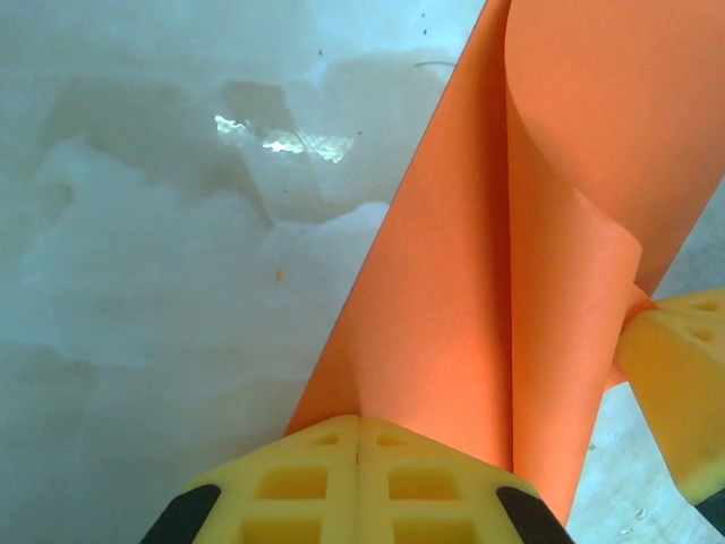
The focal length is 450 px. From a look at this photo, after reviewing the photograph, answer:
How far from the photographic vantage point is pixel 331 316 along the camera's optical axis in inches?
3.21

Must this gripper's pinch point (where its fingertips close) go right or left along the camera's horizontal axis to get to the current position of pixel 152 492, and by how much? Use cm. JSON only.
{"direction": "left", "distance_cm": 3.6}

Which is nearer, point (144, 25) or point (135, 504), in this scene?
point (144, 25)

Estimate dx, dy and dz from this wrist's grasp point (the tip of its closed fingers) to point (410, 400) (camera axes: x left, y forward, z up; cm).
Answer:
(-1.1, 0.3, 0.7)

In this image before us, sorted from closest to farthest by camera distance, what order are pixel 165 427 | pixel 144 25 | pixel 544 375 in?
pixel 144 25 → pixel 165 427 → pixel 544 375

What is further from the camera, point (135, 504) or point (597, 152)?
point (597, 152)

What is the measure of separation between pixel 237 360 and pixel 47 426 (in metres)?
0.029

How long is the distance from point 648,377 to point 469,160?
6.5 centimetres

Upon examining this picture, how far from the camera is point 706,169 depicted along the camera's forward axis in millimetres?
121

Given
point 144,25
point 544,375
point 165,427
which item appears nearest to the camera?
point 144,25

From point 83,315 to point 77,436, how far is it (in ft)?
0.067

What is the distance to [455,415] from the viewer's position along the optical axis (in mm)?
105

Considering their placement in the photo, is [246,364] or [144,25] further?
[246,364]

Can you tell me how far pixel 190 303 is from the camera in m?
0.069

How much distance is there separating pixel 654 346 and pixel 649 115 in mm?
53

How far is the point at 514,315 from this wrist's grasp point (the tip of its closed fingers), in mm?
43

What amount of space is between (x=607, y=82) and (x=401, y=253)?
58 millimetres

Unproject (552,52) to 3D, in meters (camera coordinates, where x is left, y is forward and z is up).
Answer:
(-0.037, 0.083, 0.042)

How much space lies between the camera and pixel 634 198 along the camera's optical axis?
111 mm

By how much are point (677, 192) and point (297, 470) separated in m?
0.120

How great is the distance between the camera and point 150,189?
6.1 cm

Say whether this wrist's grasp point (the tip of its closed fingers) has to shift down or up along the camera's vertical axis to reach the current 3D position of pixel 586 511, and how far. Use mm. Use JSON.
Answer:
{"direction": "down", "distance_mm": 52}

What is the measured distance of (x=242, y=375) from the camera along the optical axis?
77 mm

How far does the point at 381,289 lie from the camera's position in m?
0.084

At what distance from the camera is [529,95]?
0.274 ft

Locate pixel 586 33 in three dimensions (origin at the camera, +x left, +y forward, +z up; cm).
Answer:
(-4.5, 8.6, 4.7)

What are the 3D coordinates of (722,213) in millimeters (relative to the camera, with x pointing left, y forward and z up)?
(-112, 134, 19)
